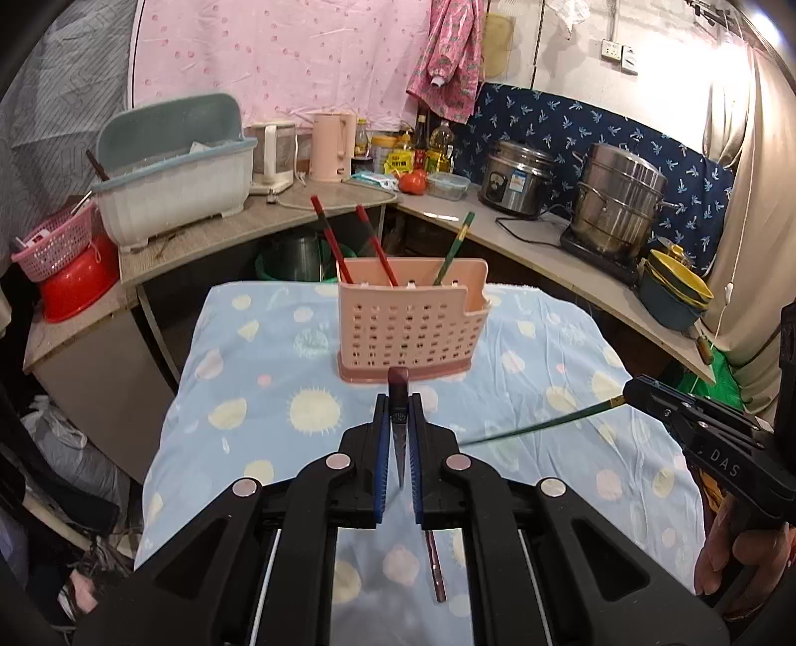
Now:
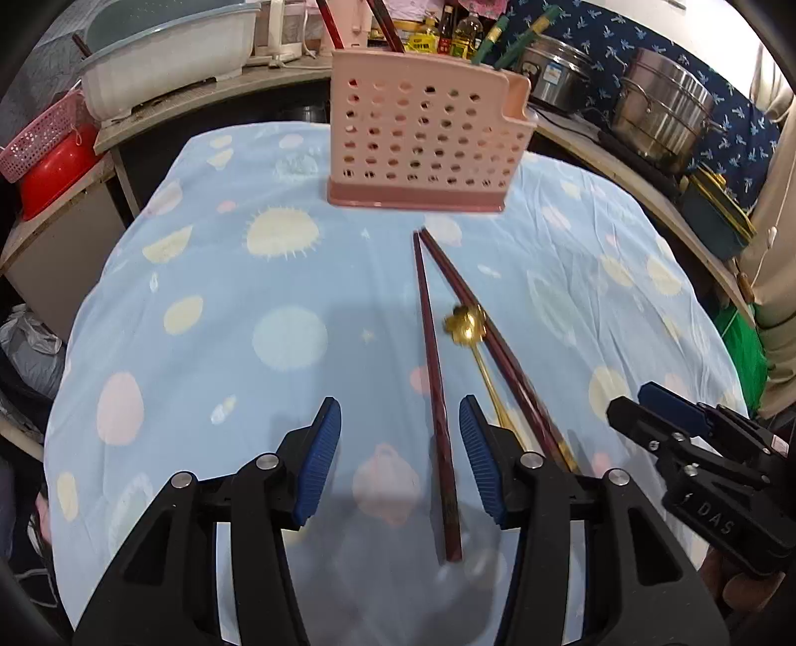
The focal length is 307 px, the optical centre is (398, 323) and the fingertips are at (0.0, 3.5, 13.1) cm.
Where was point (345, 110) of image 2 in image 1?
[352, 325]
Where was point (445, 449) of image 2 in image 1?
[430, 542]
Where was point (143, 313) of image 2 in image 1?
[222, 468]
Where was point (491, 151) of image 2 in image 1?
[458, 336]
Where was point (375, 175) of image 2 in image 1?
[375, 363]
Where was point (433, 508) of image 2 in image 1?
[427, 575]
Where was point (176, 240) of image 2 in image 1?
[235, 413]
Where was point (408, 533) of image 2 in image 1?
[415, 590]
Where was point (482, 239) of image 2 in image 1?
[453, 401]
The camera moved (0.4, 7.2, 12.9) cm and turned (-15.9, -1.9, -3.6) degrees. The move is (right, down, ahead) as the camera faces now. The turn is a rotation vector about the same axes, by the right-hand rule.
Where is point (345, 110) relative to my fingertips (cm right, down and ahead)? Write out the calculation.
Same point in image 1: (352, 325)
Lens distortion: too large to triangulate
Estimated depth ≈ 19.3 cm
Right of the camera ≈ -4.1 cm
Down from the camera ≈ -16.4 cm
Offset = (right, down, depth) - fingertips = (-4.1, -16.4, 19.3) - (0.0, 3.5, 13.1) = (-4.1, -19.9, 6.2) cm
Is that point where the fingertips would close? no
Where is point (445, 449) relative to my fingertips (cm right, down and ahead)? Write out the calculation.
Same point in image 1: (430, 542)
Lens distortion: too large to triangulate
Estimated depth ≈ 15.3 cm
Right of the camera ≈ 2.5 cm
Down from the camera ≈ 6.8 cm
Offset = (right, down, depth) - fingertips = (2.5, 6.8, 15.3) - (0.0, 3.5, 13.1) = (2.5, 3.3, 2.2) cm
Is that point where the fingertips would close? no
